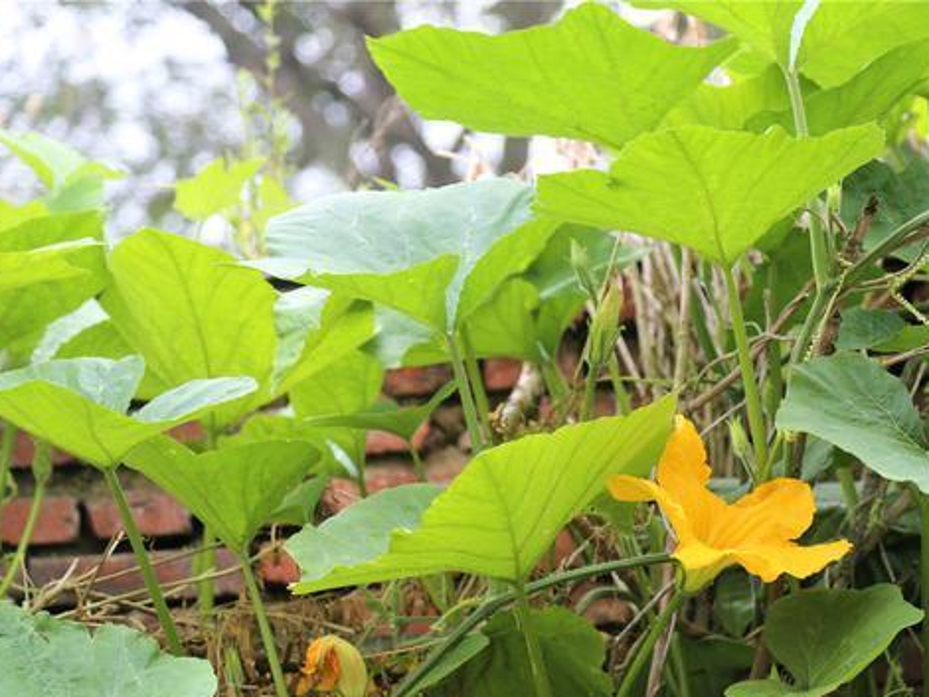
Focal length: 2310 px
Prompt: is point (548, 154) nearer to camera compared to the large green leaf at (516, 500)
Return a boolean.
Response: false

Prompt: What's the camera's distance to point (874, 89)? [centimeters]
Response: about 146.8 centimeters

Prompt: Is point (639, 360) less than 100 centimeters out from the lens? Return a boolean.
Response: false

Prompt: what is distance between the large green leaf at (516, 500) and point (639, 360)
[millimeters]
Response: about 744 millimeters

